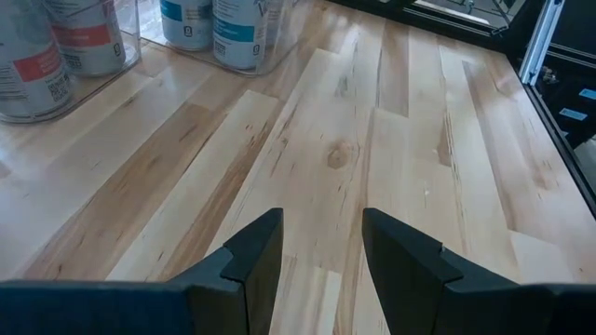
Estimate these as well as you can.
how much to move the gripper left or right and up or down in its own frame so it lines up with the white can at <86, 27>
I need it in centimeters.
left: 19.1 cm, up: 8.3 cm
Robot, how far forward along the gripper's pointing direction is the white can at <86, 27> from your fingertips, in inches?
7.1 in
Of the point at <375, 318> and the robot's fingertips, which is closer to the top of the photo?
the robot's fingertips
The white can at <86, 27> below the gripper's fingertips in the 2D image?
no
